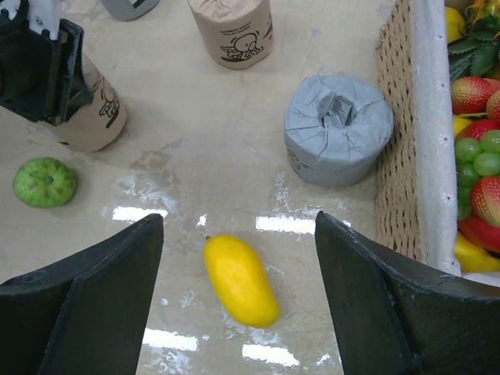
(1) If the image is rotated 180 degrees, which side of the grey-wrapped roll seen at (338,124) does the tan roll seen at (229,6) end up on: left or right?
Solution: right
(2) In image terms, which way, left or right, should the gripper shift to go from the yellow fruit seen at (235,266) over to the grey-wrapped roll seen at (338,124)?
Solution: right
